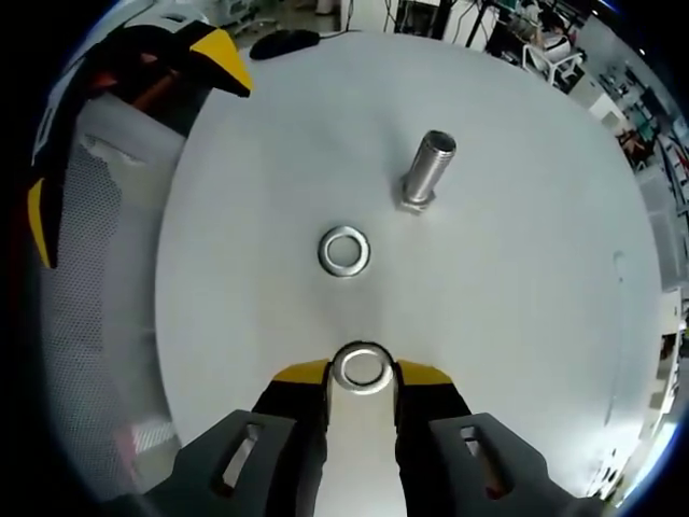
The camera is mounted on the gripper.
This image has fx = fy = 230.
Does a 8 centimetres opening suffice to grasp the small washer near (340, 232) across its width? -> yes
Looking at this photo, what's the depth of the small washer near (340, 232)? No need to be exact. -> approximately 16 centimetres
